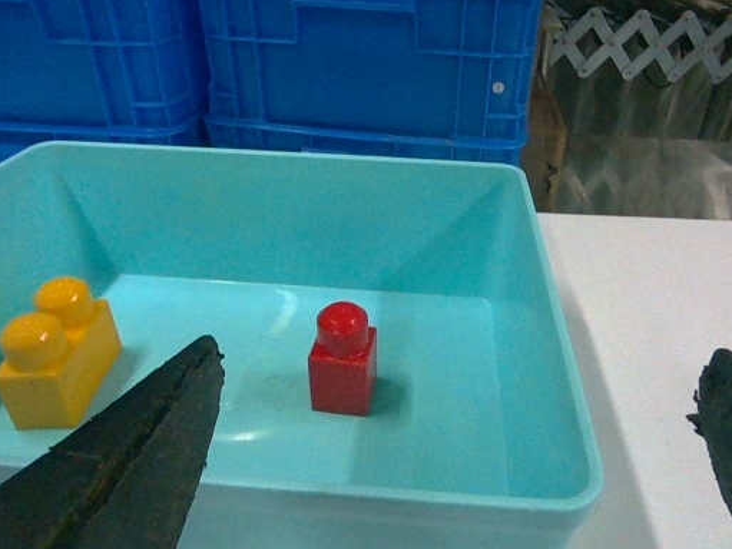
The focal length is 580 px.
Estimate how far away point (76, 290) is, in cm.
30.0
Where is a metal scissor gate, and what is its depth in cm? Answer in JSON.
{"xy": [686, 45], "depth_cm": 126.0}
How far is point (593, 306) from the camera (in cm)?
39.7
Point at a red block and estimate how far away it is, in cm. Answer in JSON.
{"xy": [345, 359], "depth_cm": 28.8}
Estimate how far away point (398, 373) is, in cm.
33.4
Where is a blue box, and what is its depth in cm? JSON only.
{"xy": [556, 347], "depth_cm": 21.9}
